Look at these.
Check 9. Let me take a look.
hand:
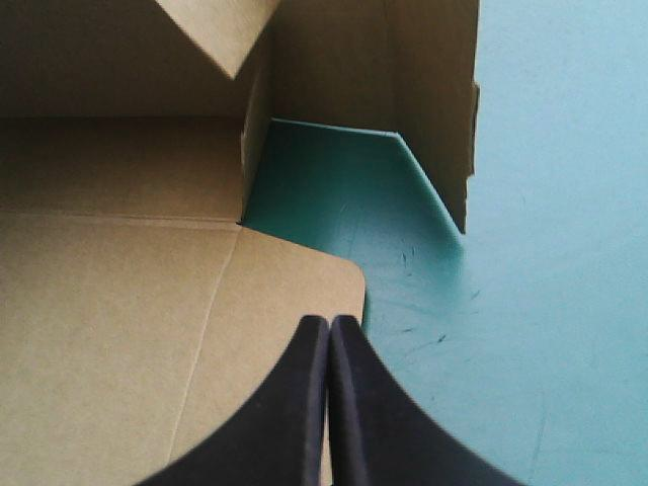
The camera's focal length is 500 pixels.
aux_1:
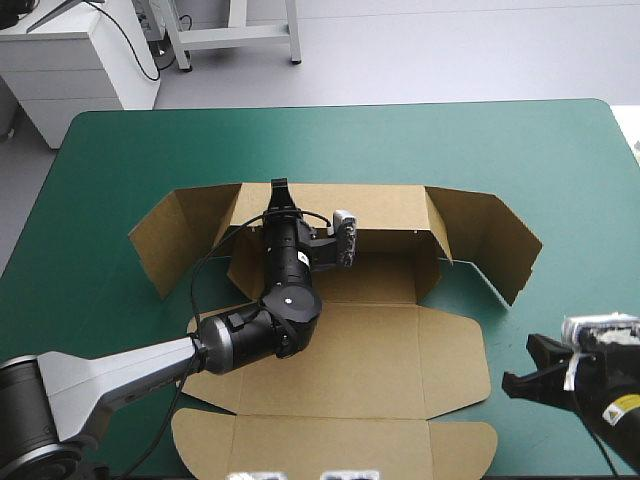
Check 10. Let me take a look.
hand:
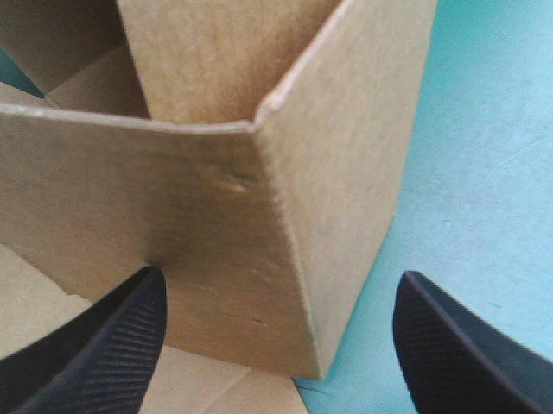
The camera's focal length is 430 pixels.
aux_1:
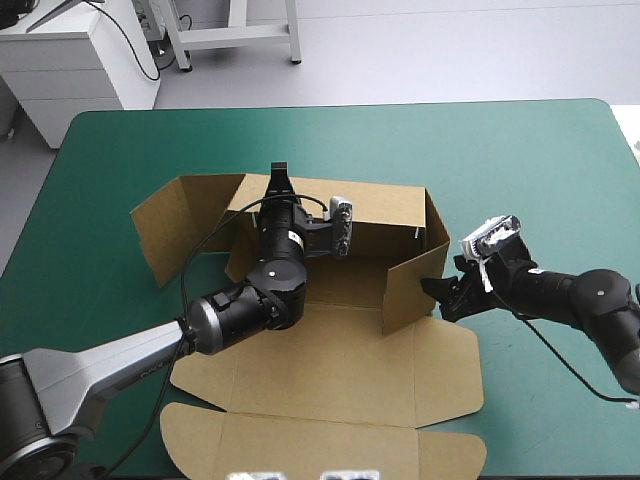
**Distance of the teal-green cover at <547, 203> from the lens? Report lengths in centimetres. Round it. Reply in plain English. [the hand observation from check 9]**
Approximately 32 cm.

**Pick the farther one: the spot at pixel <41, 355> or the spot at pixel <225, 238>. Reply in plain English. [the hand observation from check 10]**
The spot at pixel <225, 238>.

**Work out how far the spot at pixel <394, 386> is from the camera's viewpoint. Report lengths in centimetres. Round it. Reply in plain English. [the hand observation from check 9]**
Close to 9 cm.

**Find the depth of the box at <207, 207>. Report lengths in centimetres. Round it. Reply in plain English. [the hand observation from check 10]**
Its depth is about 9 cm.

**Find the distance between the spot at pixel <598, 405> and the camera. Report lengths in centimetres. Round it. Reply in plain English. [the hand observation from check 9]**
Around 25 cm.

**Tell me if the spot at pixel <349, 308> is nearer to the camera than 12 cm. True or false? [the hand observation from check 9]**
False.

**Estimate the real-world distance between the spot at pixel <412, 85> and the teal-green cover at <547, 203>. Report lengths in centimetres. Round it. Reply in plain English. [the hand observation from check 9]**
About 11 cm apart.

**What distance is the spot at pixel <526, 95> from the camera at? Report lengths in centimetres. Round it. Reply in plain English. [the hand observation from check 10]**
28 cm or so.

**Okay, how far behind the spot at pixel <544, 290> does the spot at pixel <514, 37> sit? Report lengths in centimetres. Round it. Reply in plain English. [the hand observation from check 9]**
Something like 11 cm.

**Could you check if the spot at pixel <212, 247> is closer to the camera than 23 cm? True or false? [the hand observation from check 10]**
True.

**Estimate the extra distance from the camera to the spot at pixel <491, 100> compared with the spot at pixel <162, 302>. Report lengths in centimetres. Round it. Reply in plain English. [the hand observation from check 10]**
17 cm more distance.

